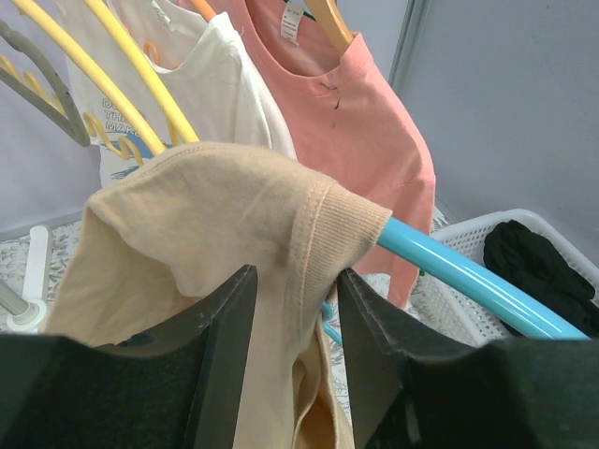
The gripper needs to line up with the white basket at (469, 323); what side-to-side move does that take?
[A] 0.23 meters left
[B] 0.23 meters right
[B]

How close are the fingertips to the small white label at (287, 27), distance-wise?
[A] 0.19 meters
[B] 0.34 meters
[B]

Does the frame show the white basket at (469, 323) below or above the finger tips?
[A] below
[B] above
[A]

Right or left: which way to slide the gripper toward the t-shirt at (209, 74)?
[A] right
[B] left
[B]

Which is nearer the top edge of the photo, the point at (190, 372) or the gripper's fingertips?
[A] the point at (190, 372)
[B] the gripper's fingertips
[B]

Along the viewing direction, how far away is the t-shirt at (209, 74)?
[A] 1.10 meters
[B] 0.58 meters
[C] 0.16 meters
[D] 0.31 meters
[D]

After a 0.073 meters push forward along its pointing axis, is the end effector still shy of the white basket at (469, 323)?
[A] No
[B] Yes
[B]

